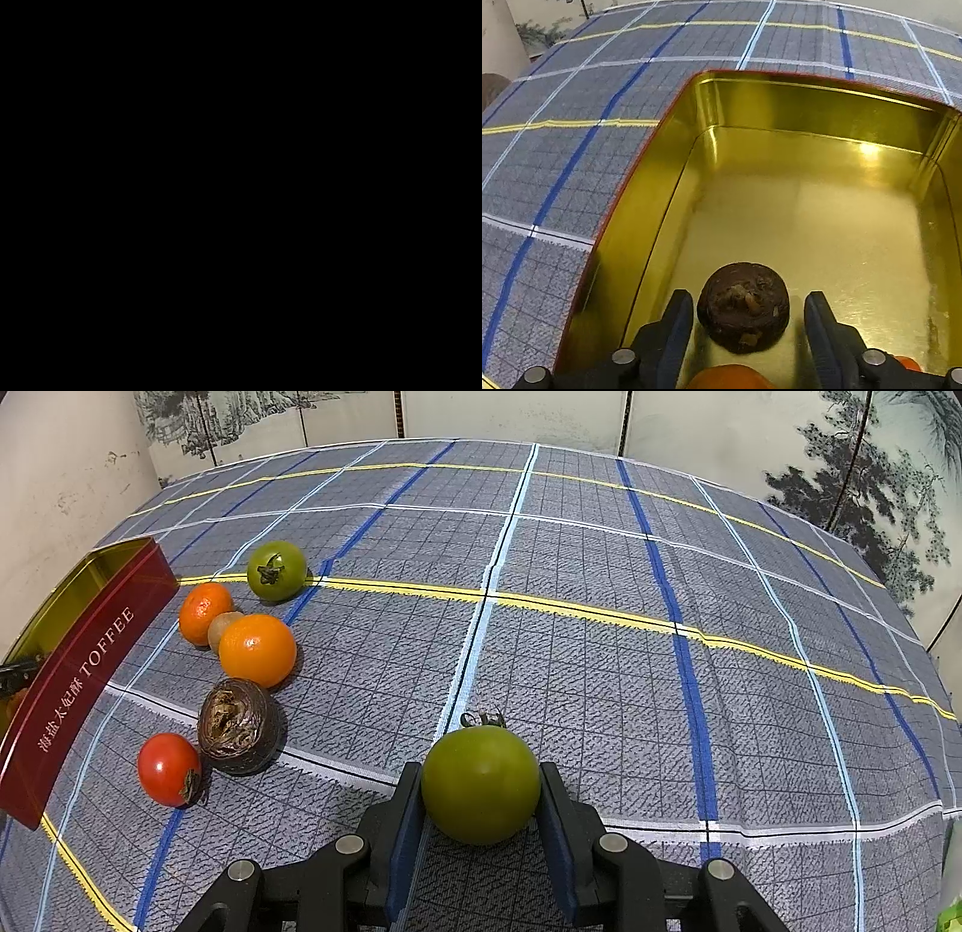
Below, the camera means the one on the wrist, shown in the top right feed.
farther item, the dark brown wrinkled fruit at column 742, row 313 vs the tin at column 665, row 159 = the tin
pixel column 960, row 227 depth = 14 centimeters
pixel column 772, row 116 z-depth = 19 centimeters
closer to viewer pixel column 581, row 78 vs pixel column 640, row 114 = pixel column 640, row 114
